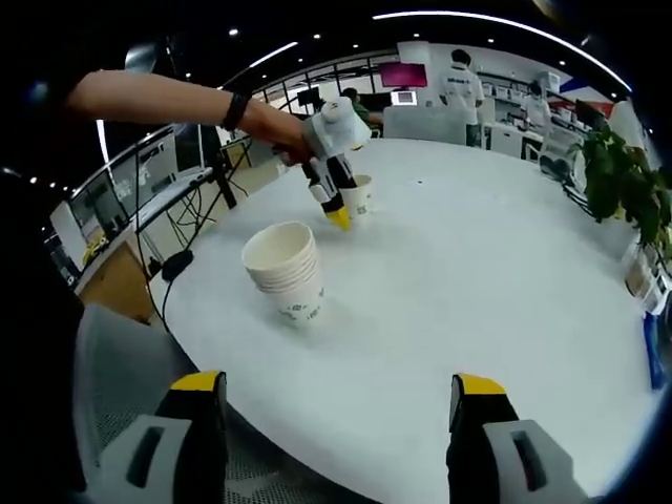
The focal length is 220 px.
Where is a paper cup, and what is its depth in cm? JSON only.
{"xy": [355, 198], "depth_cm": 35.7}
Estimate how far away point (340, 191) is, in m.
0.351
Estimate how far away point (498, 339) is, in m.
0.198
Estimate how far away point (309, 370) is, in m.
0.223
